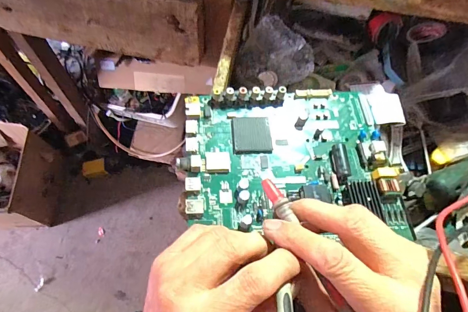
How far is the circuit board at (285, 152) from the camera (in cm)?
31.0
